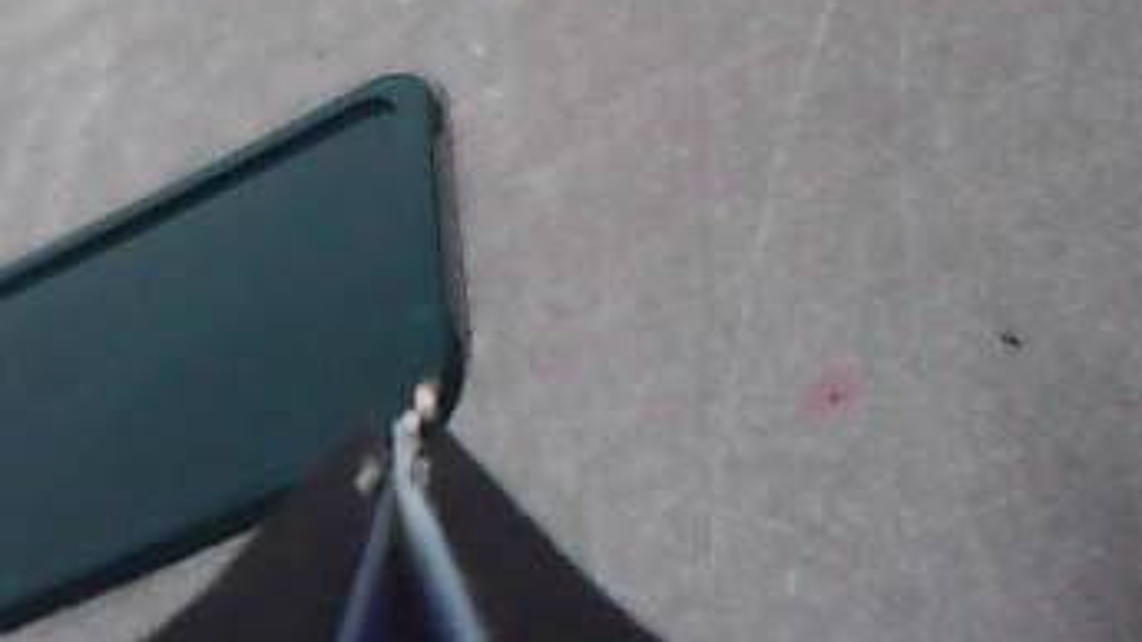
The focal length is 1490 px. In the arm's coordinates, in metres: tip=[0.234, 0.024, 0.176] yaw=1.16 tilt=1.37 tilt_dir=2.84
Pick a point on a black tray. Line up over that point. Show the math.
Black tray: at (107, 405)
Going straight down, the gripper lands: below the picture
Gap right in the picture ≈ -0.183 m
Gap up in the picture ≈ 0.250 m
Picture right, in the arm's axes = (cos(yaw), sin(yaw)) = (cos(1.16), sin(1.16)) = (0.399, 0.917)
Picture up, in the arm's axes = (-sin(yaw), cos(yaw)) = (-0.917, 0.399)
Move = gap right × picture right + gap up × picture up = -0.183 × (0.399, 0.917) + 0.250 × (-0.917, 0.399) = (-0.302, -0.068) m
Target = tip + move = (0.234, 0.024) + (-0.302, -0.068) = (-0.068, -0.044) m
Distance to move = √((-0.302)² + (-0.068)²) = 0.310 m
Lined up to begin with (within 0.02 m)? 0.310 ≥ 0.02, so no
